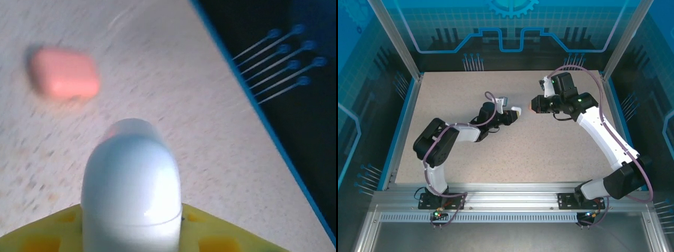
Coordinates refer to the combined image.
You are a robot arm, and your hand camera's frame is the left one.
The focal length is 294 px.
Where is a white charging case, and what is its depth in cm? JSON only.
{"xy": [131, 190], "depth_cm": 5.5}
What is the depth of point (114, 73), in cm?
31.0
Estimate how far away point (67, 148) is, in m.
0.225
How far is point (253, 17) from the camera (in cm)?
60.3
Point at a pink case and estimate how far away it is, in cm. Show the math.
Location: (64, 73)
Endpoints: (26, 71), (98, 77)
Size in pixels = √((98 − 26)² + (77 − 71)²) = 72 px
True size ≈ 5.9 cm
Distance = focal length × true size ÷ size in pixels = 294 × 5.9 ÷ 72 = 24.1 cm
